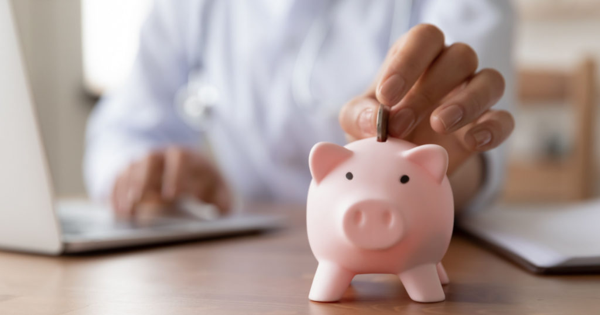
(1) What's the actual width across the pink piggy bank? (in millimetres)
Solution: The true width of the pink piggy bank is 74 millimeters.
(2) What's the depth of the silver coin in this frame? (in millimetres)
Solution: The silver coin is at a depth of 406 millimeters.
